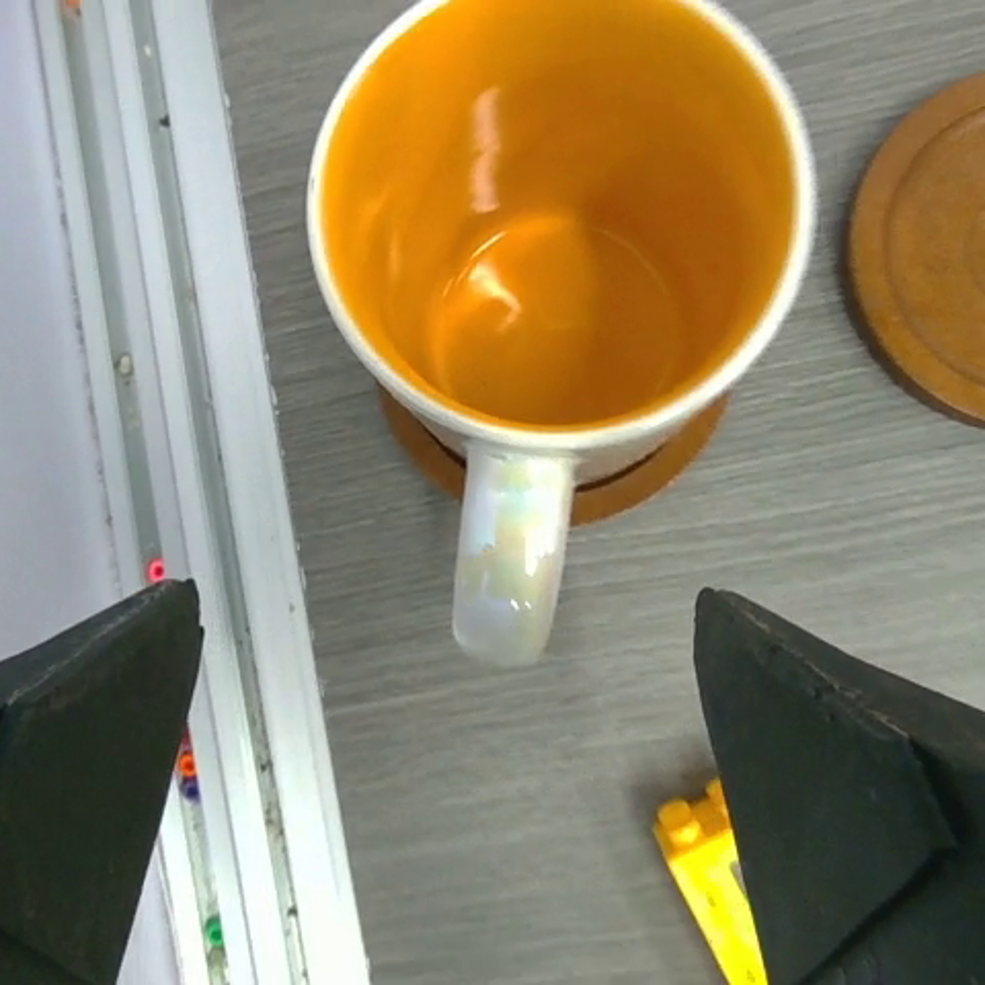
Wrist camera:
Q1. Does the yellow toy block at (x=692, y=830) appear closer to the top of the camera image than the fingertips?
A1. no

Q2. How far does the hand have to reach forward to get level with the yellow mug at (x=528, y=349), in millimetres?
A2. 128 millimetres

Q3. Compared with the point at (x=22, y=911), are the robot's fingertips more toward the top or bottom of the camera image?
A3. top

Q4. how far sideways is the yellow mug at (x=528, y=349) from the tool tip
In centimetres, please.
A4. right: 2.4 centimetres

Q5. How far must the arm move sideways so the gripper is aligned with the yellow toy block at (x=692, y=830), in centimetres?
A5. right: 6.6 centimetres

